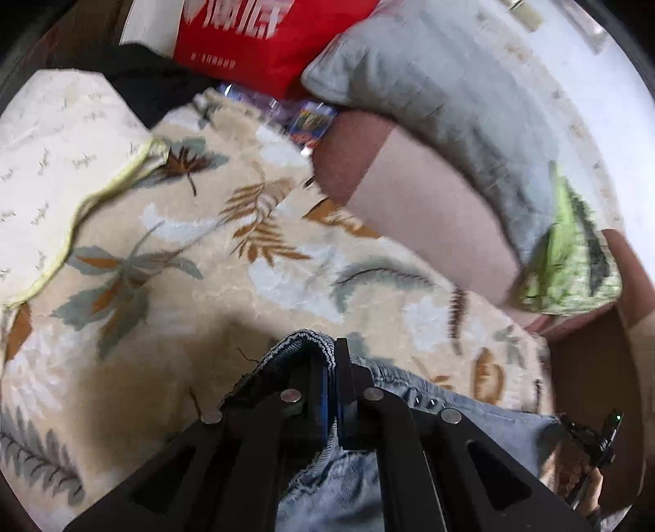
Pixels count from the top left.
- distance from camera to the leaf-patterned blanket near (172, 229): 22.4 cm
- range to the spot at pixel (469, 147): 32.3 cm
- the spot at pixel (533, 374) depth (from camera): 45.3 cm
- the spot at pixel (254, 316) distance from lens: 22.8 cm
